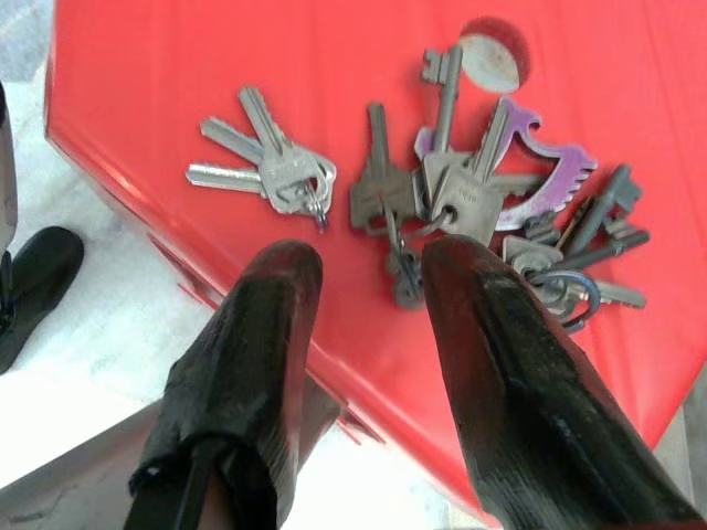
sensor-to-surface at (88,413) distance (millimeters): 561
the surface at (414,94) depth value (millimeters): 159
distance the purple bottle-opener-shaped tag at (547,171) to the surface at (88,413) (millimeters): 613
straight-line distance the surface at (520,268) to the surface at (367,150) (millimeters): 64
